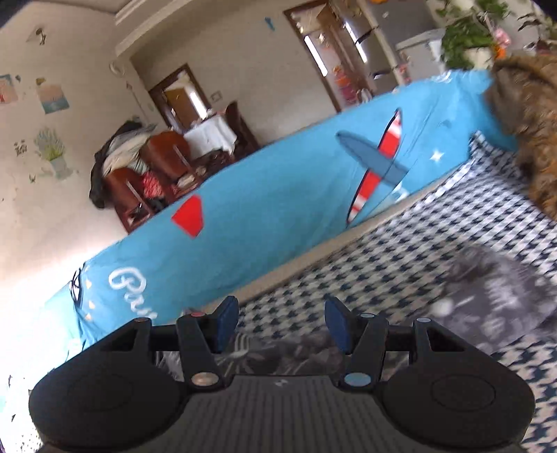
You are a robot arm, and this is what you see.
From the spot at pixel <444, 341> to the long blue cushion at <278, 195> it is 34.1 cm.
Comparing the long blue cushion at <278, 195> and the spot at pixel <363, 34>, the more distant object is the spot at pixel <363, 34>.
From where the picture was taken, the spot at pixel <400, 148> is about 37.0 cm away.
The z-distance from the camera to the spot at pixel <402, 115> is 36.0 cm.
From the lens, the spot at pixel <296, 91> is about 345.4 cm away.
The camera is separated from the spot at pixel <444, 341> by 7.0 cm.
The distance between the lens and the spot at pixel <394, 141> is 36.9 cm.
